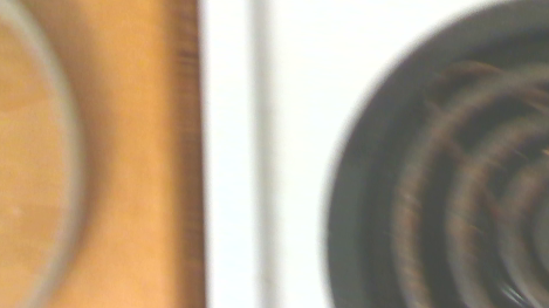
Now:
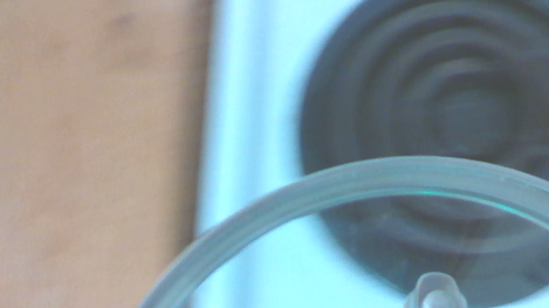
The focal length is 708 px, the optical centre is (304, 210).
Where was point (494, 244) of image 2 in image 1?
out of view
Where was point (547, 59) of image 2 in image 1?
out of view
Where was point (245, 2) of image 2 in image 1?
out of view
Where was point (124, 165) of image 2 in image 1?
out of view
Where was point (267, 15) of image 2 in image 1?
out of view
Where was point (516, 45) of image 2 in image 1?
out of view
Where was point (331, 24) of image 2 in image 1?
out of view
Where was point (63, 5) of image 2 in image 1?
out of view
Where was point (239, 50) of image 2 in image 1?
out of view
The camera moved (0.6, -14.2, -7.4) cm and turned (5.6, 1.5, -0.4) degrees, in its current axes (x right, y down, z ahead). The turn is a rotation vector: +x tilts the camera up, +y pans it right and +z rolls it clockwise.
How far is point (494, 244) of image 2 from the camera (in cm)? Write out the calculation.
Match in image 1: out of view, so can't triangulate
Depth by eye ~ 35.9 cm
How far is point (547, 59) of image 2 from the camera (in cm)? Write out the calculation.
Match in image 1: out of view, so can't triangulate
Depth by eye ~ 37.4 cm
